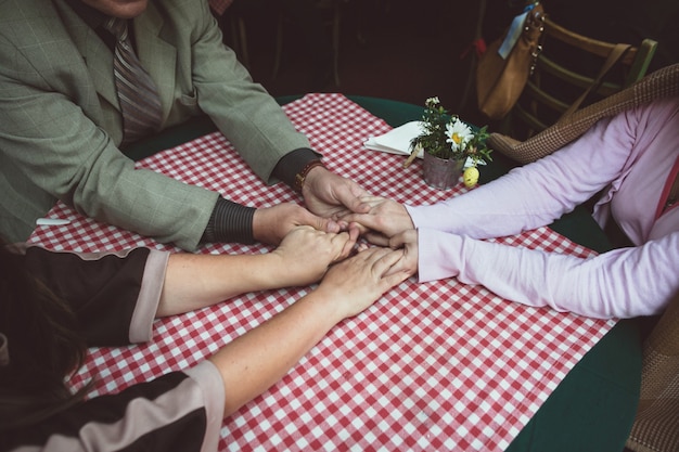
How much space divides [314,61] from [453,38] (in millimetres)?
1443

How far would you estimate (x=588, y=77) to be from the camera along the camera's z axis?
5.97ft

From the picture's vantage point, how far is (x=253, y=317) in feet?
3.28

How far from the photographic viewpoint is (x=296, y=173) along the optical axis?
1.32 m

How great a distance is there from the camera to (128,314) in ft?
3.02

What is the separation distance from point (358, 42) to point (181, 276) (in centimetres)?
360

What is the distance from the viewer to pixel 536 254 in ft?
3.53

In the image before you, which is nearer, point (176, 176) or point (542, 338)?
point (542, 338)

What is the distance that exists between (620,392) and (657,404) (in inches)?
15.7

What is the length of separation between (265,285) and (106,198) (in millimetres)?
468

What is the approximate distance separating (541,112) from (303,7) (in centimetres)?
192

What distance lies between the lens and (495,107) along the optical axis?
2305 millimetres

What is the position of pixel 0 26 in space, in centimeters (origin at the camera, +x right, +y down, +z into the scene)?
(-78, -46, 107)

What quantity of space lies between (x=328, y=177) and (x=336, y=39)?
2.67 meters

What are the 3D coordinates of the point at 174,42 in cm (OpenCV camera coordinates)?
(-51, -56, 142)

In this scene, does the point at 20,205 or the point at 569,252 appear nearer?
the point at 569,252

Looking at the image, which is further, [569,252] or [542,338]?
[569,252]

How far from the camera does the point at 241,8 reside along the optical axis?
3312 millimetres

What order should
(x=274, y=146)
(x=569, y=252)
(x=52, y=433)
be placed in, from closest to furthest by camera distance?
(x=52, y=433)
(x=569, y=252)
(x=274, y=146)

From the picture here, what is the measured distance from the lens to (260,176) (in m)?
1.36

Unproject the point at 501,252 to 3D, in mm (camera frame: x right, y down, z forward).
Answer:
(378, 61, 1078)

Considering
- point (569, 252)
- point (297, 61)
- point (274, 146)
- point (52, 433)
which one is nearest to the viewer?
point (52, 433)

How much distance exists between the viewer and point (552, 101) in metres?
1.92
